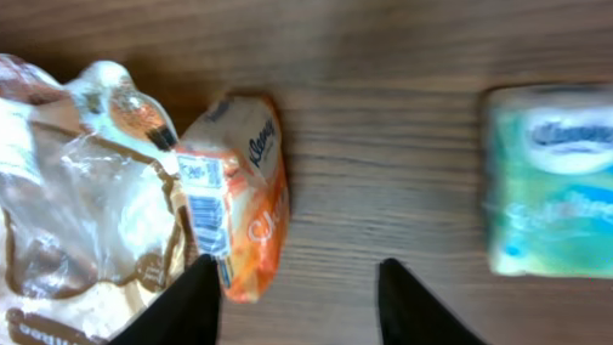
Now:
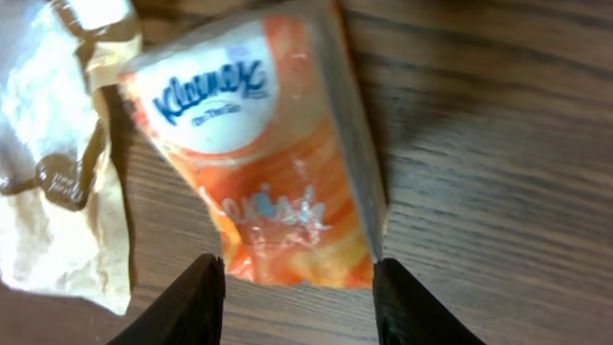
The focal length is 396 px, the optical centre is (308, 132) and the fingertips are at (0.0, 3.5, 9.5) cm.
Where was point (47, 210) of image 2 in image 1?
[142, 294]
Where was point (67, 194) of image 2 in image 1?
[155, 280]
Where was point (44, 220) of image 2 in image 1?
[140, 302]
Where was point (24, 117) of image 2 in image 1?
[130, 232]
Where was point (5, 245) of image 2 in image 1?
[113, 324]
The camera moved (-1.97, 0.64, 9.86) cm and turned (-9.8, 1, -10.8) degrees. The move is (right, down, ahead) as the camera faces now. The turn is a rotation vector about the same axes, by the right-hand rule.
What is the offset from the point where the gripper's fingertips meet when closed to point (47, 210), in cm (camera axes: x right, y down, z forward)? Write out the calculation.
Match in image 1: (142, 294)
Lens distortion: small
Corrected for the turn = (142, 294) rotated by (9.8, -1, 10.8) degrees = (121, 188)
Shift in x = 121 - 47 = 74 px
Pixels from centre = 121 - 308 = -187 px
Depth = (focal length * move right - pixels from centre * move ahead) / shift = (396 * (-1.97) - (-187) * 9.86) / 74 = (-780.12 - (-1843.82)) / 74 = 1063.7 / 74 = 14.4 cm
Right of the camera = (x - centre x) * depth / focal length = (47 - 308) * 14.4 / 396 = -9.5 cm
Down from the camera = (y - centre y) * depth / focal length = (210 - 132) * 14.4 / 396 = 2.8 cm
Offset = (right, down, depth) - fingertips = (-9.5, 2.8, 14.4) - (0.0, 3.5, 9.5) = (-9.5, -0.7, 4.9) cm
Would closing now pinch that exact spot? no
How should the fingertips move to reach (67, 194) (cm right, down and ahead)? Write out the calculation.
Match in image 1: (155, 280)
Lens distortion: small
Corrected for the turn = (155, 280) rotated by (9.8, -1, 10.8) degrees = (135, 178)
Shift in x = 135 - 67 = 68 px
Pixels from centre = 135 - 308 = -173 px
Depth = (focal length * move right - pixels from centre * move ahead) / shift = (396 * (-1.97) - (-173) * 9.86) / 68 = (-780.12 - (-1705.78)) / 68 = 925.66 / 68 = 13.6 cm
Right of the camera = (x - centre x) * depth / focal length = (67 - 308) * 13.6 / 396 = -8.3 cm
Down from the camera = (y - centre y) * depth / focal length = (194 - 132) * 13.6 / 396 = 2.1 cm
Offset = (right, down, depth) - fingertips = (-8.3, 2.1, 13.6) - (0.0, 3.5, 9.5) = (-8.3, -1.4, 4.1) cm
Would closing now pinch that exact spot? no
